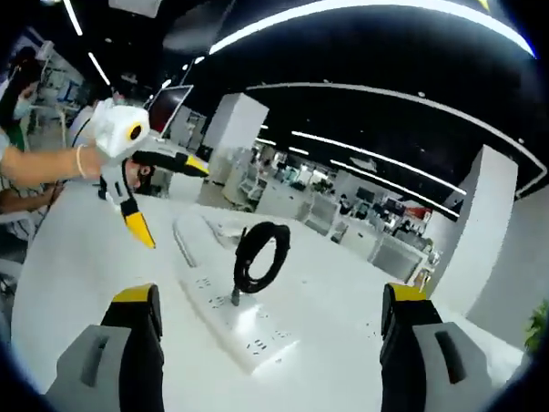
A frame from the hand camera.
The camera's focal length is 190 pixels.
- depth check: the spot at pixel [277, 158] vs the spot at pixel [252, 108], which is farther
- the spot at pixel [277, 158]
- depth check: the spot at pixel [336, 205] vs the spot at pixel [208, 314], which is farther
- the spot at pixel [336, 205]
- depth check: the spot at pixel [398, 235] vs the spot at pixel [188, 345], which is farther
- the spot at pixel [398, 235]
